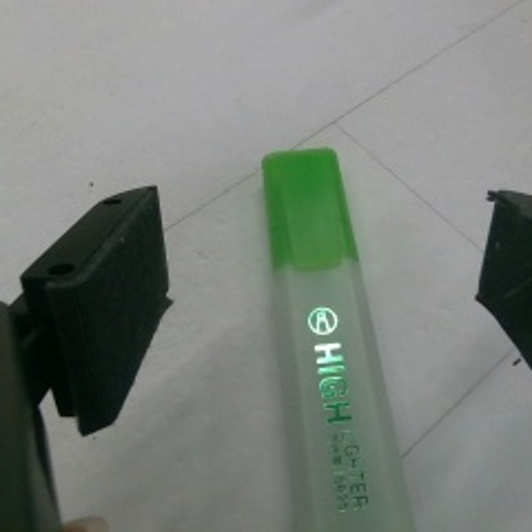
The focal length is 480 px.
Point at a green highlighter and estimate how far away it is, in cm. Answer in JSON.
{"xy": [353, 499], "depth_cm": 10.5}
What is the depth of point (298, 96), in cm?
18.0
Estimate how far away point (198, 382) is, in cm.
13.0
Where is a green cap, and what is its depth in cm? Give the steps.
Location: (307, 205)
Opposite edges: (269, 214), (346, 205)
Span in pixels = sqrt((346 - 269)^2 + (214 - 205)^2) = 78 px
Real span ≈ 2.3 cm
Depth = focal length * real span / span in pixels = 480 * 2.3 / 78 = 14.2 cm
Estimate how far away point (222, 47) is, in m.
0.19
